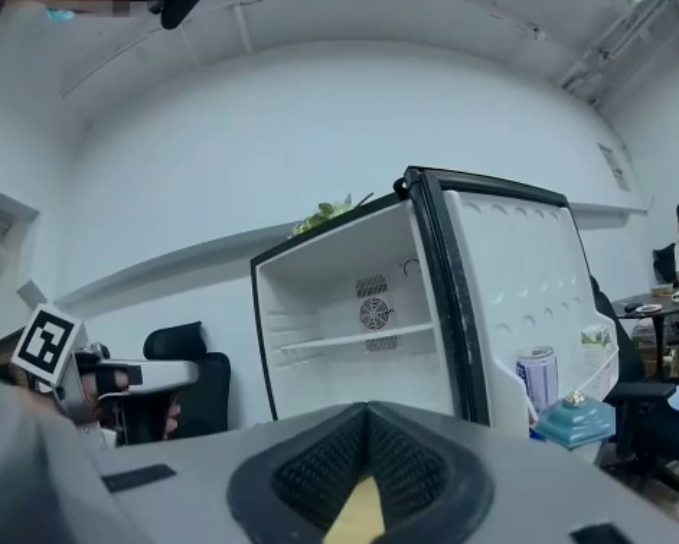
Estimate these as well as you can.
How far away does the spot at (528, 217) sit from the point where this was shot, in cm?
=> 28.5 centimeters
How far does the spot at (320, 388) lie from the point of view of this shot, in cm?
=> 54.8 centimeters
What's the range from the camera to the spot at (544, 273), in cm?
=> 25.6 centimeters
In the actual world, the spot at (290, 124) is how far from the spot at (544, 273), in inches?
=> 50.8 inches
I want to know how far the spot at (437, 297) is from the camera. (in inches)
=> 9.6 inches
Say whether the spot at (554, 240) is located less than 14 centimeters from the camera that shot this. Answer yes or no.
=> no
